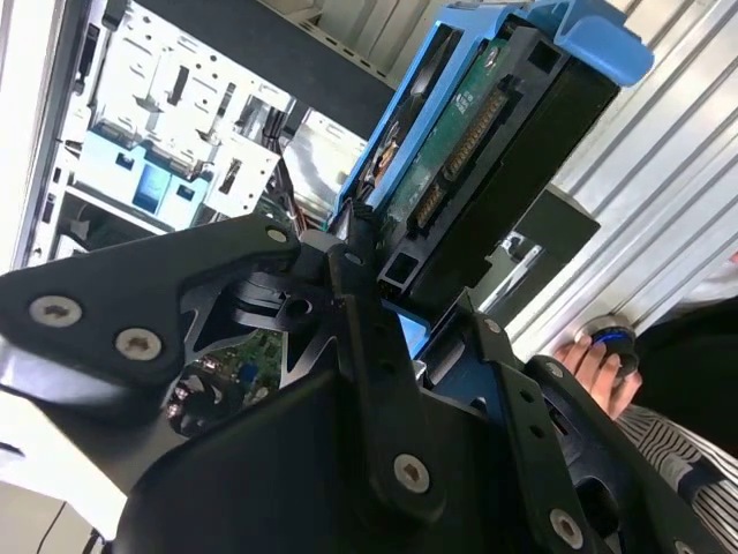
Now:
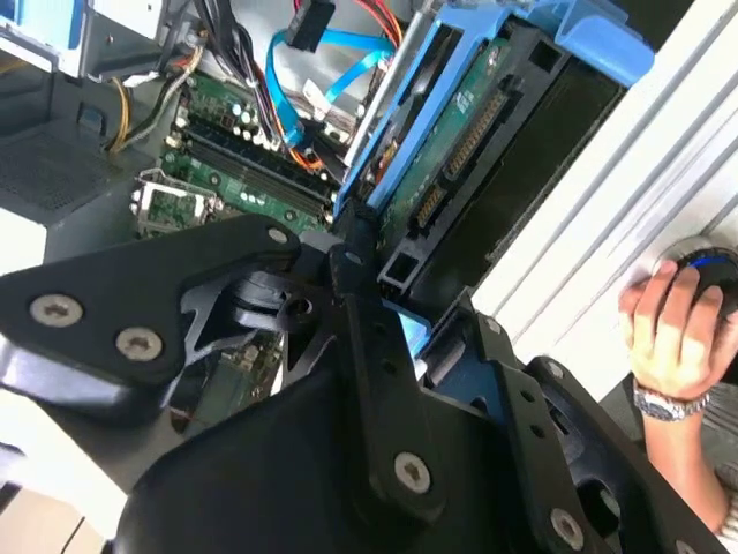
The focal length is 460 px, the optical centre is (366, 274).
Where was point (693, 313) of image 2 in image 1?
[598, 376]
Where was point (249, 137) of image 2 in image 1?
hidden
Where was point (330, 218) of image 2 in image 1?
hidden
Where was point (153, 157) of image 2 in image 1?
hidden
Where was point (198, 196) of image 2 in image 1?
hidden
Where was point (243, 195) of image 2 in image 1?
hidden
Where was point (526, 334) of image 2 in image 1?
hidden
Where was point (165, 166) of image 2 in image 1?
hidden
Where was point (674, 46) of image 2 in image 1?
[594, 192]
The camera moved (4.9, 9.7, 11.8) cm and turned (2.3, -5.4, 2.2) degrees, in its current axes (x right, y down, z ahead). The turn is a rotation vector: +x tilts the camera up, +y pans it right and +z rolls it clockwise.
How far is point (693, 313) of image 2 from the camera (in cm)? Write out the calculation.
In image 1: (598, 376)
Lens distortion: small
Corrected for the turn = (598, 376) rotated by (-2.3, 5.4, -2.2) degrees = (662, 391)
Disparity in y = 391 - 313 = 78 px
Pixels from centre = 391 - 274 = 117 px
Depth = (focal length * move down - pixels from centre * move ahead) / disparity = (460 * 9.7 - 117 * 11.8) / 78 = (4462 - 1380.6) / 78 = 3081.4 / 78 = 39.5 cm
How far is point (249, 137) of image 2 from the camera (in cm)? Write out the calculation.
In image 1: hidden, so can't triangulate
Depth by eye ~ 38.4 cm
